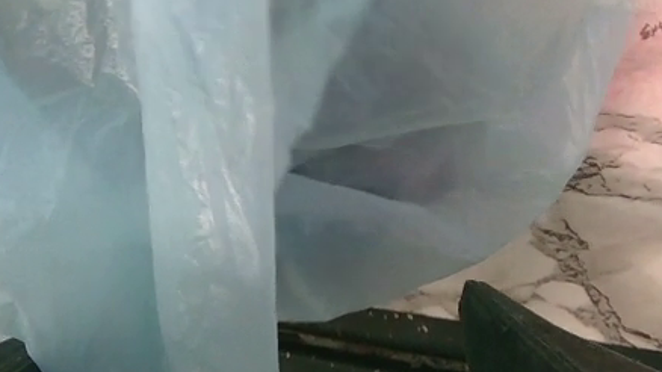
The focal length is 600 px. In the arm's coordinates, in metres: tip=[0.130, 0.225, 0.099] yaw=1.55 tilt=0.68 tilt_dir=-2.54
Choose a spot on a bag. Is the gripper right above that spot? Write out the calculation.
Bag: pixel (183, 235)
Where the gripper would land: (386, 218)
Error right in the picture ≈ -0.009 m
Error up in the picture ≈ 0.026 m, ignoring height (the point only appears below the landing spot because of the viewpoint)
Picture right, in the arm's axes = (cos(yaw), sin(yaw)) = (cos(1.55), sin(1.55)) = (0.021, 1.000)
Picture up, in the arm's axes = (-sin(yaw), cos(yaw)) = (-1.000, 0.021)
Move = error right * picture right + error up * picture up = -0.009 * (0.021, 1.000) + 0.026 * (-1.000, 0.021) = (-0.026, -0.008) m
Target = tip + move = (0.130, 0.225) + (-0.026, -0.008) = (0.104, 0.217) m
Length of the move = sqrt((-0.026)^2 + (-0.008)^2) = 0.027 m
Lined up (within 0.02 m)? 0.027 >= 0.02, so no
